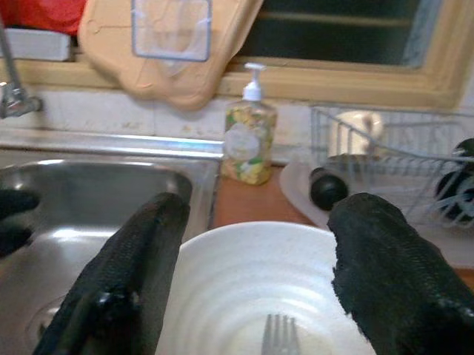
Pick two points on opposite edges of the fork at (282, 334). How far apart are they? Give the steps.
Actual span ~ 2.3 cm
Edge pixels: (264, 334), (297, 334)
Span in the image = 297 - 264 = 33 px
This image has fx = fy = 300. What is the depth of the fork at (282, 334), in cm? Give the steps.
Depth = focal length * actual span / span in the image = 300 * 2.3 / 33 = 20.9 cm
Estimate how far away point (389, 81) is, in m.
0.58
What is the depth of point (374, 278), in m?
0.07
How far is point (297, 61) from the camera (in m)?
0.60
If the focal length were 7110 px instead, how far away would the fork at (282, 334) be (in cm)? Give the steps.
Depth = focal length * actual span / span in the image = 7110 * 2.3 / 33 = 495.5 cm
